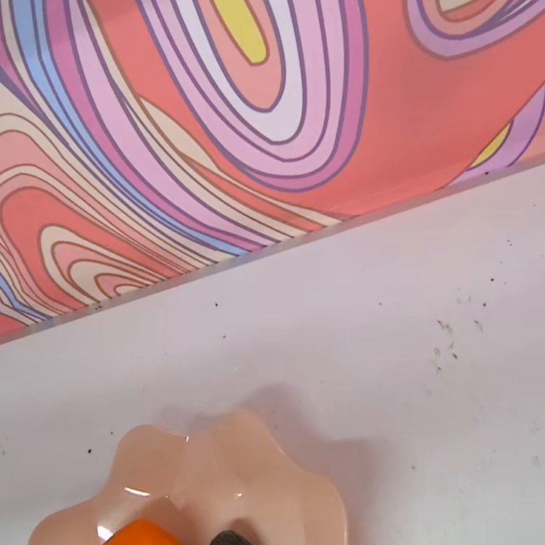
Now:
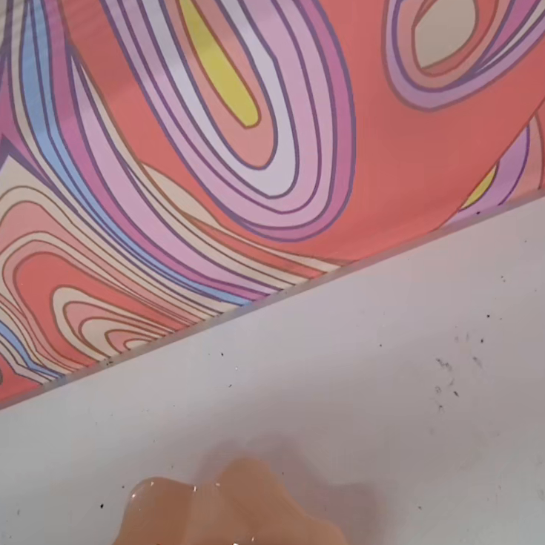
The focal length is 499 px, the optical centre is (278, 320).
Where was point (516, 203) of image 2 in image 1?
[527, 165]
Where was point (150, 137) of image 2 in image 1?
[149, 68]
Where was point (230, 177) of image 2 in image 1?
[232, 118]
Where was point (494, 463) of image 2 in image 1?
[491, 427]
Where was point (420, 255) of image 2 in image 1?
[425, 214]
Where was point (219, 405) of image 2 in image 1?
[211, 356]
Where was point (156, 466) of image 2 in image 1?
[145, 414]
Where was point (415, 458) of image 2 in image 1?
[411, 418]
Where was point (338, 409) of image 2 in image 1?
[334, 366]
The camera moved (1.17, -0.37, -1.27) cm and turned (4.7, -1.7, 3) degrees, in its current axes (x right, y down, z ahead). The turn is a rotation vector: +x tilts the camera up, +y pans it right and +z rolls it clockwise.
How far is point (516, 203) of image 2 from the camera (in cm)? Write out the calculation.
Match in image 1: (527, 165)
Lens distortion: small, but non-square pixels can throw off triangulation
Estimated depth ~ 53.9 cm
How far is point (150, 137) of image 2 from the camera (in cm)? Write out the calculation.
Match in image 1: (149, 68)
Lens distortion: small, but non-square pixels can throw off triangulation
Estimated depth ~ 50.6 cm
